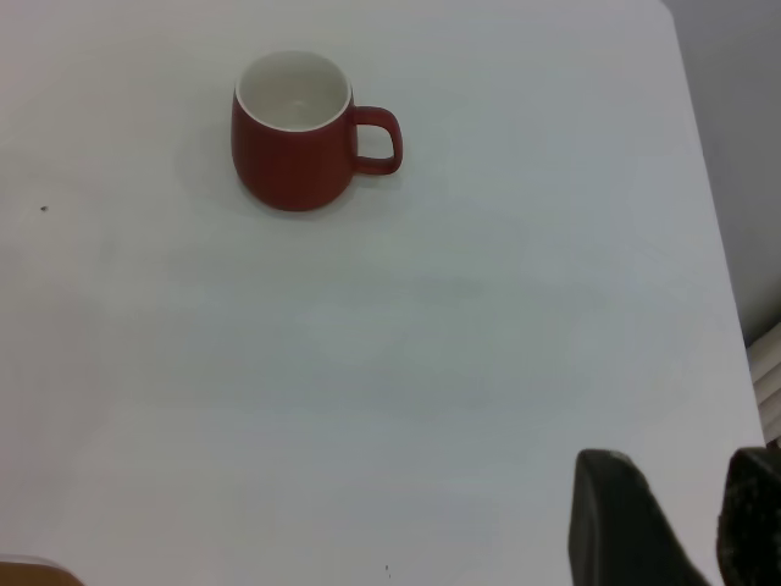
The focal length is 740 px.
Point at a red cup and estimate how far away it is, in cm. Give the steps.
Position in the image: (294, 147)
Endpoints: (272, 54), (340, 194)
Size in pixels = √((340 − 272)² + (194 − 54)²) = 156 px
Real size ≈ 11.2 cm
Depth = focal length × real size / size in pixels = 740 × 11.2 / 156 = 53.1 cm
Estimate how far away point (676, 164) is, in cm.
61.8
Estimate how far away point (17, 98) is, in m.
0.598
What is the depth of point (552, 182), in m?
0.599
